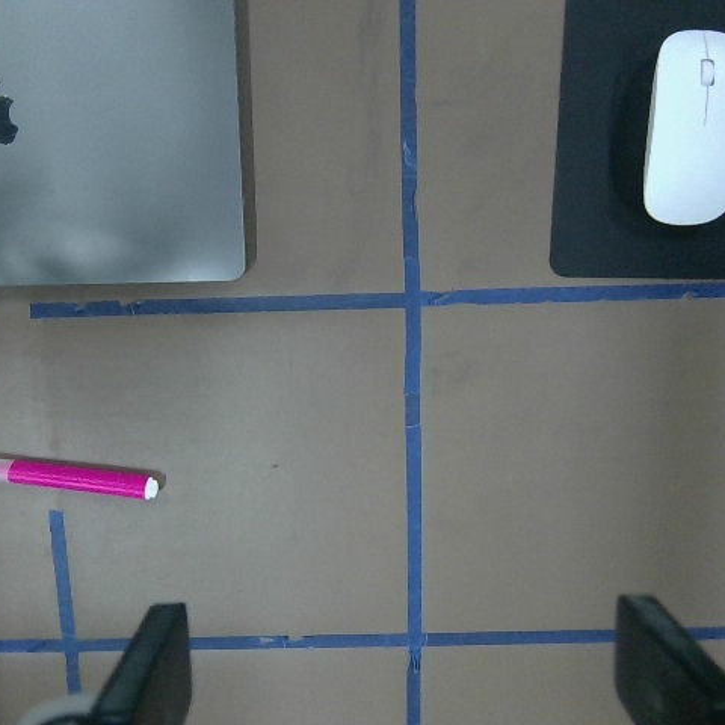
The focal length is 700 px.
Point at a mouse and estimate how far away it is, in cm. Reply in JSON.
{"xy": [700, 112], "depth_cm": 41.4}
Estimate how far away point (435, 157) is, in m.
0.440
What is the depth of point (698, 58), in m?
0.412
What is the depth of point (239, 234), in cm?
44.2
